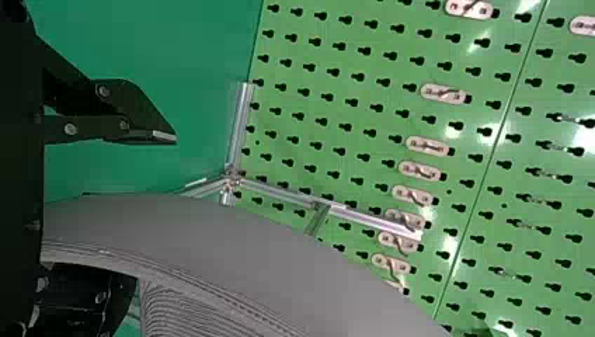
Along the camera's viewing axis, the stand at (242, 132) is 64.9 cm out.
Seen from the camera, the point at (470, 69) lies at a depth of 55.4 cm.
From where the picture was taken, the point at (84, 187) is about 33.6 cm away.
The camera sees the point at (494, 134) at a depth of 54.8 cm.
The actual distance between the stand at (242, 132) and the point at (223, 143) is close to 5.3 cm.
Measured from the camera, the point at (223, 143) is 61.6 cm away.
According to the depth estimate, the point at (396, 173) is 59.7 cm from the camera.
